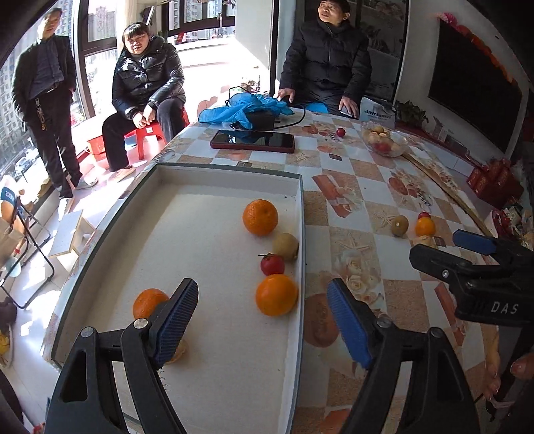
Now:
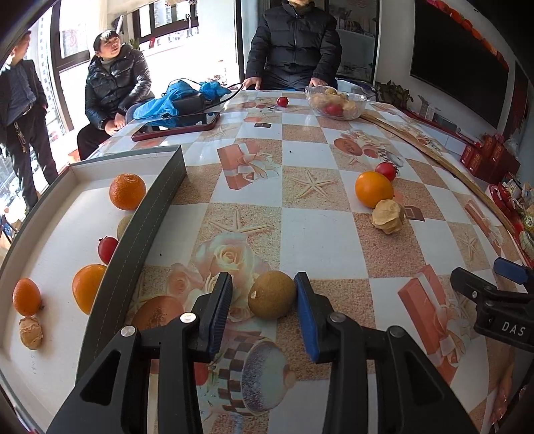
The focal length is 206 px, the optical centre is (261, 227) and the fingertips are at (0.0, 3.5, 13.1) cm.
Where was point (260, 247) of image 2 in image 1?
[369, 259]
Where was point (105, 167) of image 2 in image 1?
[207, 174]
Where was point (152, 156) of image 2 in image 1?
[271, 177]
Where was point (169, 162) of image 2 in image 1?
[301, 191]
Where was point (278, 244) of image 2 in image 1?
[377, 258]
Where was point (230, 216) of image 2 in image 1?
[347, 238]
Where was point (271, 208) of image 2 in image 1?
[368, 234]
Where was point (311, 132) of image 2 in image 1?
[371, 169]
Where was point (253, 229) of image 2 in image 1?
[362, 247]
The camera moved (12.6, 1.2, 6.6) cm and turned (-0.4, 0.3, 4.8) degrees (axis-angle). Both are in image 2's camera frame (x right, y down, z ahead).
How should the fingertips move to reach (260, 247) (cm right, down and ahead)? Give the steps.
In image 1: (369, 259)
Lens distortion: too large to triangulate
Depth by eye ≈ 14.5 cm
Right of the camera = (x − centre x) × depth ÷ focal length = (260 − 261) × 14.5 ÷ 206 = -0.1 cm
Down from the camera = (y − centre y) × depth ÷ focal length = (247 − 227) × 14.5 ÷ 206 = 1.4 cm
From the fingertips = (right, down, depth) − fingertips = (-0.1, 1.4, 14.5) − (0.0, 3.5, 13.1) = (-0.1, -2.1, 1.4) cm
Between the fingers? no
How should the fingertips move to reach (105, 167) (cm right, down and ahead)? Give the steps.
In image 1: (207, 174)
Lens distortion: too large to triangulate
Depth by eye ≈ 20.1 cm
Right of the camera ≈ -20.4 cm
Down from the camera ≈ -7.9 cm
From the fingertips = (right, down, depth) − fingertips = (-20.4, -7.9, 20.1) − (0.0, 3.5, 13.1) = (-20.4, -11.4, 7.0) cm
Between the fingers? no
